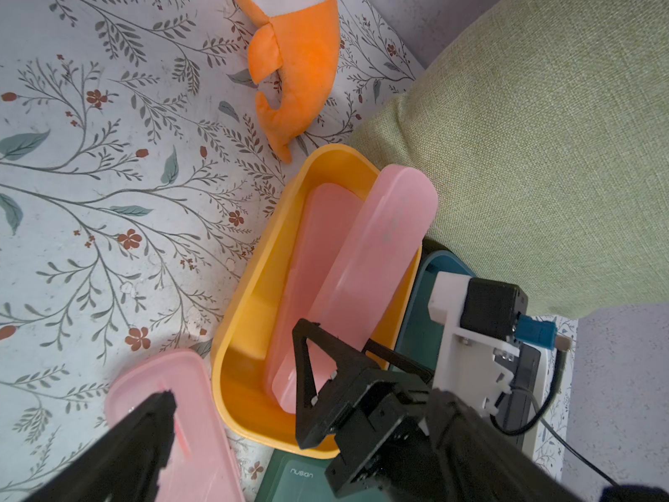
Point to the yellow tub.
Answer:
(256, 277)

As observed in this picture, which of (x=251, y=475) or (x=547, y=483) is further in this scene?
(x=251, y=475)

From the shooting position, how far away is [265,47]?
24.7 cm

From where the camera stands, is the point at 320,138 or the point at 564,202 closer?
the point at 564,202

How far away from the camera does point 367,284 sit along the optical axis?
232mm

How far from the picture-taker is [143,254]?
215 mm

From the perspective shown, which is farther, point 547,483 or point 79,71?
point 79,71

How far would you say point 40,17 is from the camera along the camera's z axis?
18.1cm

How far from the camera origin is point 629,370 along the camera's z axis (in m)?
0.692

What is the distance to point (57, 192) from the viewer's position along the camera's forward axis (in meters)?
0.185

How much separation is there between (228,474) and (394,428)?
0.562 ft

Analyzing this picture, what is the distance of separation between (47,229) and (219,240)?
120 mm

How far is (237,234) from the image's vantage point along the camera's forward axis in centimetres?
26.0

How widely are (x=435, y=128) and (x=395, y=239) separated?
0.350 feet

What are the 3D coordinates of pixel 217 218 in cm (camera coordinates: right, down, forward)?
(-10.9, -2.8, 25.0)

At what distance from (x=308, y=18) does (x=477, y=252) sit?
11.15 inches

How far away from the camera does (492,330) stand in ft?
0.554

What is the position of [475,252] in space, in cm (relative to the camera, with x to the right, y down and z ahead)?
(15.9, 0.1, 33.8)
